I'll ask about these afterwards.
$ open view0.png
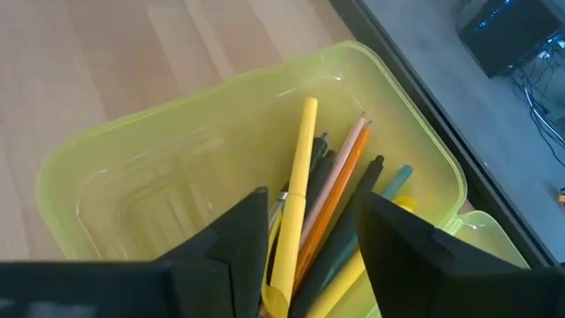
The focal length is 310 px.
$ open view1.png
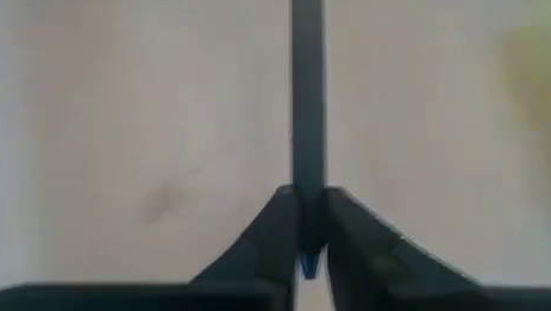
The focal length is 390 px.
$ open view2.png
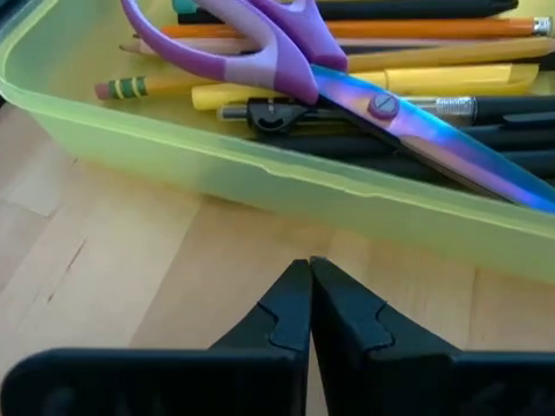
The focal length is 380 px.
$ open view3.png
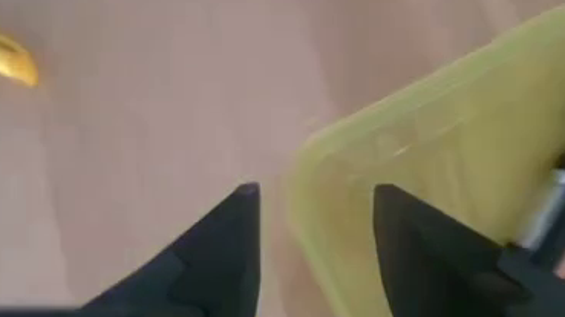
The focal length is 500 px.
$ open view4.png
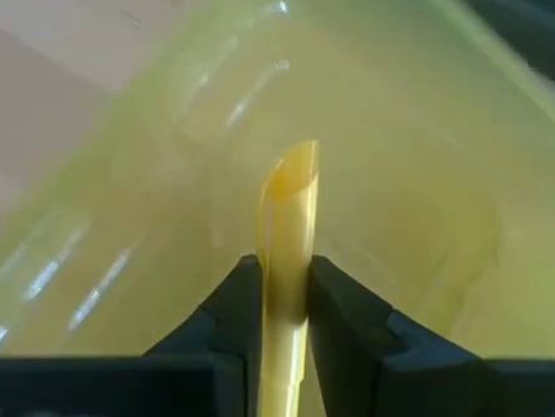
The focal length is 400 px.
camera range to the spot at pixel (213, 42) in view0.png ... 232 millimeters.
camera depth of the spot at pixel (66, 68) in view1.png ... 175 millimeters.
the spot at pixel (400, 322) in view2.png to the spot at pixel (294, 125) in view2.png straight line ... 99 millimeters.
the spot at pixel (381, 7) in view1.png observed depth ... 206 millimeters.
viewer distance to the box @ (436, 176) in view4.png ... 141 millimeters.
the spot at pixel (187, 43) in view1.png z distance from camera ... 186 millimeters.
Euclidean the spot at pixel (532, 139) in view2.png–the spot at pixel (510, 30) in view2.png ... 56 millimeters.
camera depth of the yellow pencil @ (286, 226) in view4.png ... 94 millimeters.
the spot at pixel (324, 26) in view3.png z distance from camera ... 226 millimeters.
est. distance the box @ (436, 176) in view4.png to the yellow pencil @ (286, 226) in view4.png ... 72 millimeters.
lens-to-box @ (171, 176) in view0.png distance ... 172 millimeters.
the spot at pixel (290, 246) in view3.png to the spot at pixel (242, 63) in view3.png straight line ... 84 millimeters.
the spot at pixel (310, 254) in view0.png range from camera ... 176 millimeters.
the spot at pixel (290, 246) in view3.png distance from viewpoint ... 216 millimeters.
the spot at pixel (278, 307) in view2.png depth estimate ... 75 millimeters.
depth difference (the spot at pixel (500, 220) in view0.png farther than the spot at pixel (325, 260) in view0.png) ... 67 millimeters.
